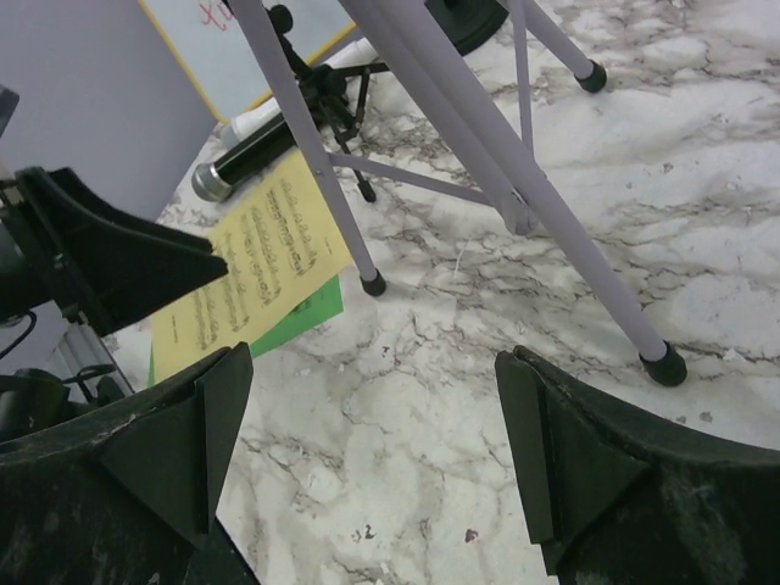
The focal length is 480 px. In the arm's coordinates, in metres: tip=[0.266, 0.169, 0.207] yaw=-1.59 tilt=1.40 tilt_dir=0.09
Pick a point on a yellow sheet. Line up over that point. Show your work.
Yellow sheet: at (283, 249)
Spot straight below the gripper: (554, 453)
Gap right in the picture ~ -0.252 m
Gap up in the picture ~ 0.242 m
Picture right, in the arm's axes = (cos(yaw), sin(yaw)) = (cos(-1.59), sin(-1.59)) = (-0.019, -1.000)
Picture up, in the arm's axes = (-sin(yaw), cos(yaw)) = (1.000, -0.019)
Move = gap right * picture right + gap up * picture up = -0.252 * (-0.019, -1.000) + 0.242 * (1.000, -0.019) = (0.247, 0.247) m
New position = tip + move = (0.266, 0.169) + (0.247, 0.247) = (0.513, 0.416) m
Length of the move = sqrt(0.247**2 + 0.247**2) = 0.349 m
Lined up to begin with (within 0.02 m)? 0.349 >= 0.02, so no
